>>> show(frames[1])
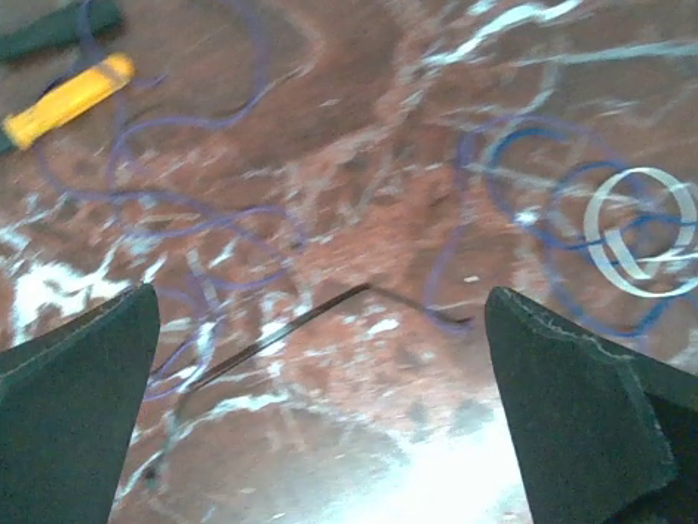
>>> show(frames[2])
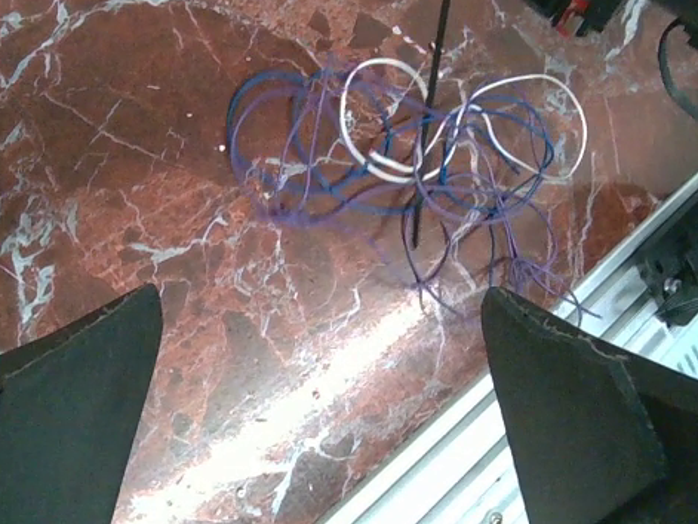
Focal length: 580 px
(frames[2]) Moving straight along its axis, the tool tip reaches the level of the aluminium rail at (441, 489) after 2.0 cm.
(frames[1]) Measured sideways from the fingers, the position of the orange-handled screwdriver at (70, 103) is 13.3 cm left.
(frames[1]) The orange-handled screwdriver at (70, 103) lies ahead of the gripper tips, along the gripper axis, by 17.2 cm.
